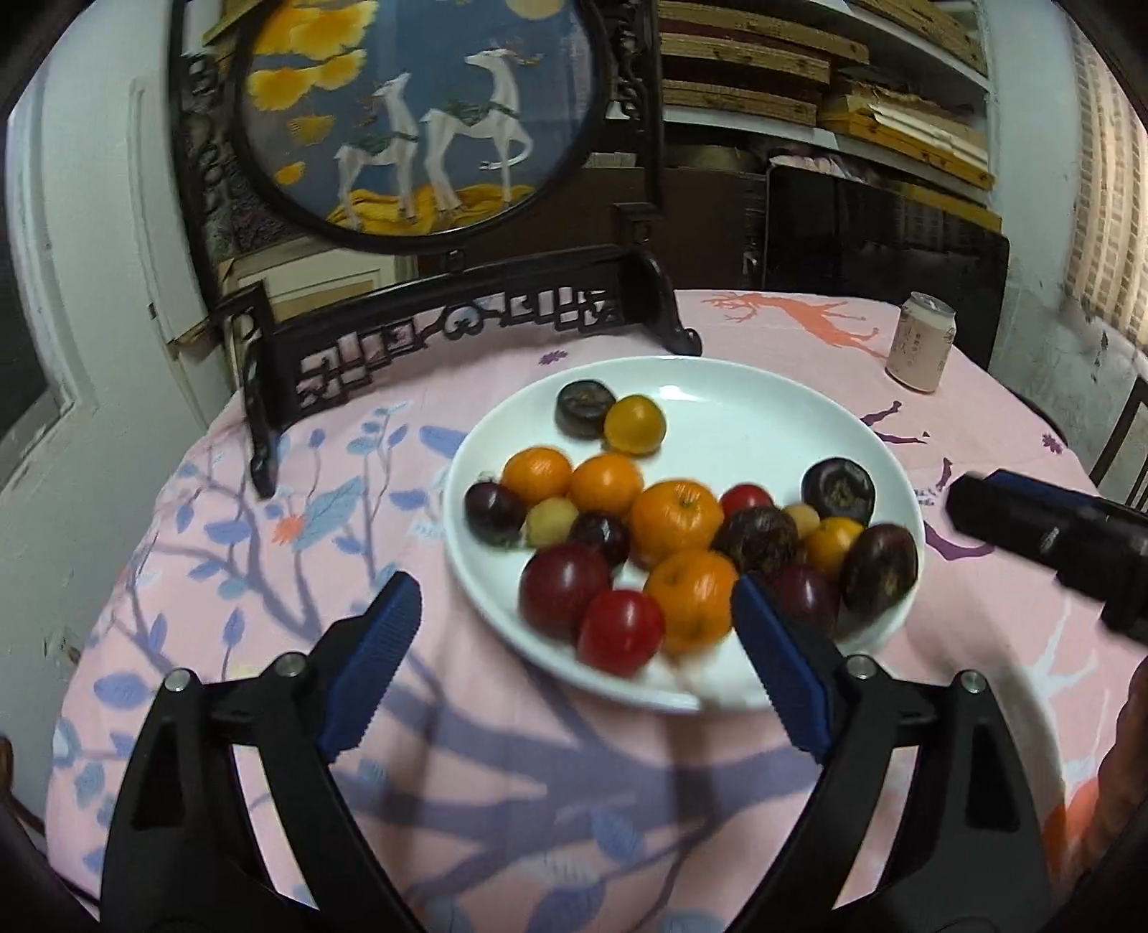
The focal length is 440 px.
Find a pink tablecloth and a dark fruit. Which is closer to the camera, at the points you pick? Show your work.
Pink tablecloth: pixel (359, 503), depth ≈ 25.1 cm
Dark fruit: pixel (585, 408), depth ≈ 27.7 cm
Comparison: 25.1 < 27.7
Closer to the camera: pink tablecloth
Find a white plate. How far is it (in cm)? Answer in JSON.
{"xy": [754, 424], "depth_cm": 28.6}
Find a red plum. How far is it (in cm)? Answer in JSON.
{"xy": [621, 632], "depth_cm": 13.6}
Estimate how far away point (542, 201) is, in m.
0.321
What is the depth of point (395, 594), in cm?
10.0
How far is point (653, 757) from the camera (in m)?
0.137
